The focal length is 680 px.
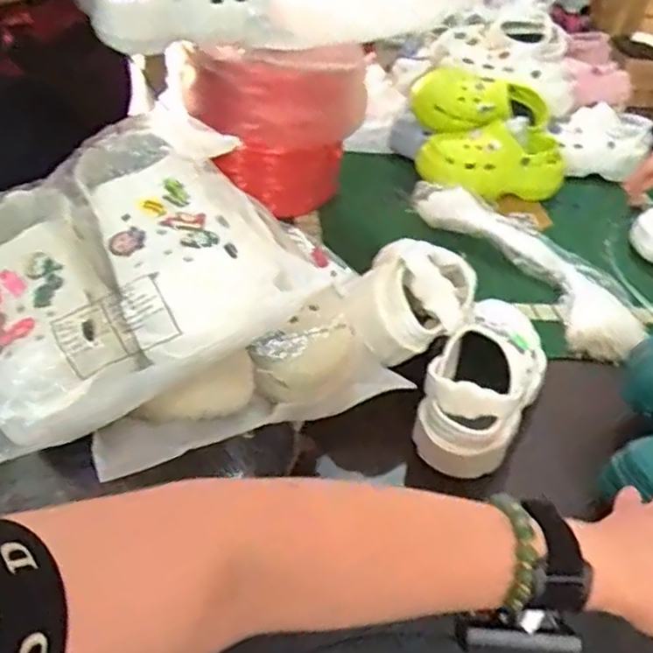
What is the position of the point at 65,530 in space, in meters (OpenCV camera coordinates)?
(-0.112, 0.088, 0.291)

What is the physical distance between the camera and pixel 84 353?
478mm

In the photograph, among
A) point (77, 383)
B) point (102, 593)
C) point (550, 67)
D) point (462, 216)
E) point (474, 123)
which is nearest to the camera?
point (102, 593)

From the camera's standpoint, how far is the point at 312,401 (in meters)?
0.599

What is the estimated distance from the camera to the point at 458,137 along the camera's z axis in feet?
4.001

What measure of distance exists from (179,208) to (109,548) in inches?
12.22

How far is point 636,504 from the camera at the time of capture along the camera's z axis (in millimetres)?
468

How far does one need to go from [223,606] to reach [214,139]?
1.575ft

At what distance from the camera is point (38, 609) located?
23.9 centimetres

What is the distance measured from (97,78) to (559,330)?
2.429ft

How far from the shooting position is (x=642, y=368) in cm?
74.8

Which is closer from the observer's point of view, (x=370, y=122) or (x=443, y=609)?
(x=443, y=609)

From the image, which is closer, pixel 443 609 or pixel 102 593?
pixel 102 593

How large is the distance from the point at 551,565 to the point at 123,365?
31.0cm

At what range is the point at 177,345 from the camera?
0.486 m

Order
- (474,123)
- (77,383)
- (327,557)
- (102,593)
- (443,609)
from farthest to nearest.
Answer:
(474,123)
(77,383)
(443,609)
(327,557)
(102,593)

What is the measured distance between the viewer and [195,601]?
1.025 ft

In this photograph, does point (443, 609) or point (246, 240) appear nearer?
point (443, 609)

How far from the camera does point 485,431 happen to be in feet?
2.216

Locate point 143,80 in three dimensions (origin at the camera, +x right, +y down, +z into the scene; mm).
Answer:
(-563, -757, 2087)

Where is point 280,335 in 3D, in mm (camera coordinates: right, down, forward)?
(-40, 8, 589)

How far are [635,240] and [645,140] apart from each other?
1.202 feet

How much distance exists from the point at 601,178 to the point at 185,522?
1.225 m
